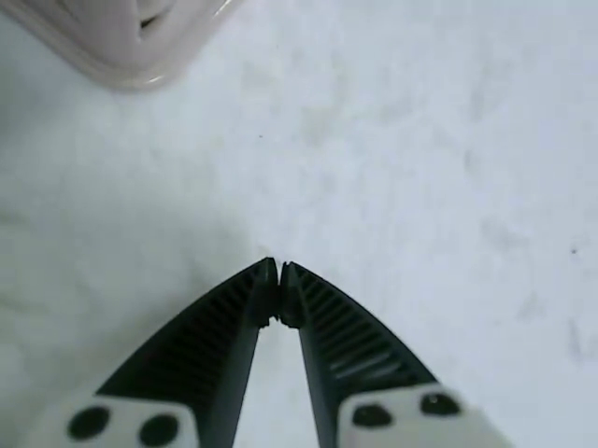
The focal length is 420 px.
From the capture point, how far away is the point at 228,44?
0.18m

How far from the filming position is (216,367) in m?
0.09

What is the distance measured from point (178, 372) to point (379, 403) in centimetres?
4.1

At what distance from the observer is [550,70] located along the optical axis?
231 mm

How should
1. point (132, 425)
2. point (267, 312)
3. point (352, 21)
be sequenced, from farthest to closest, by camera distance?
point (352, 21)
point (267, 312)
point (132, 425)

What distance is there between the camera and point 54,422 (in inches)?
2.97

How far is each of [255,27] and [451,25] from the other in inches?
3.90

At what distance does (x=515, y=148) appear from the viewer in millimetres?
223

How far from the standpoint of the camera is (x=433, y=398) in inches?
3.19

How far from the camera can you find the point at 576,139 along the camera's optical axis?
0.24 metres

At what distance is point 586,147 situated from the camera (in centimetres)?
23.8

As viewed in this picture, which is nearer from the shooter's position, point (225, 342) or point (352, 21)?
point (225, 342)

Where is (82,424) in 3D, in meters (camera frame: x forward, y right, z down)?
(0.075, -0.037, 0.036)

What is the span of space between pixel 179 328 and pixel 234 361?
0.02 metres

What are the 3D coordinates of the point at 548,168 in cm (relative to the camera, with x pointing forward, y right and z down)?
(23.0, 13.8, -2.7)

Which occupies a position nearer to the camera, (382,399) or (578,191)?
(382,399)

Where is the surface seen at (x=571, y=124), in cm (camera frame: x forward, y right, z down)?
(23.5, 15.3, -5.2)

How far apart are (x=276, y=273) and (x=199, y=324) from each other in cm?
3.7

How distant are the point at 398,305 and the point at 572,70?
16.5 cm

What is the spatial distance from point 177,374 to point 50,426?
0.077 ft

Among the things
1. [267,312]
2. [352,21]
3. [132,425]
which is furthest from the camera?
[352,21]

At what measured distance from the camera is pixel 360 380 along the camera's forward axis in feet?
0.28

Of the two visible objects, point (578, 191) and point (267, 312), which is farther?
point (578, 191)
